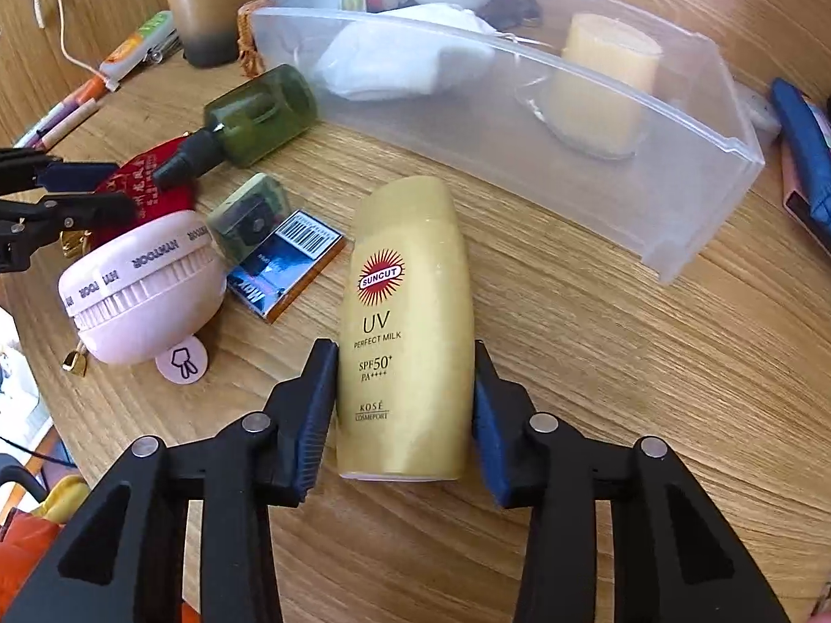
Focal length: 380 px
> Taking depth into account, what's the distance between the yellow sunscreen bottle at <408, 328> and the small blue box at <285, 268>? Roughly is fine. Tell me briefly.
The distance is about 68 millimeters.
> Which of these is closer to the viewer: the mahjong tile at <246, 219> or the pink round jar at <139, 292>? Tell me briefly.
The closer one is the pink round jar.
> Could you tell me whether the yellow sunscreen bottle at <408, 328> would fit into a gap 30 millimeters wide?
No
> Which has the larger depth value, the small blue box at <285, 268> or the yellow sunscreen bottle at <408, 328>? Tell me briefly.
The small blue box is farther.
